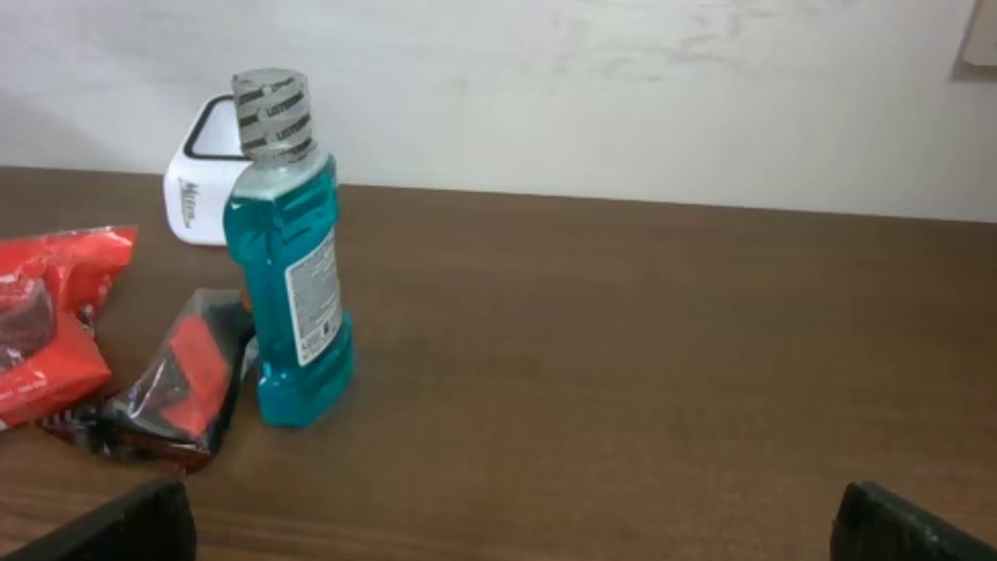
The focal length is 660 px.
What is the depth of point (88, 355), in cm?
33.3
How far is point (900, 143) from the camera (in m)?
0.584
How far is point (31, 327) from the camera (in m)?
0.340
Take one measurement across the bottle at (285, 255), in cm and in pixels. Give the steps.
Real size ≈ 17.5 cm
Edge pixels: (267, 71), (302, 424)
Size in the image = sqrt((302 - 267)^2 + (424 - 71)^2) = 355 px
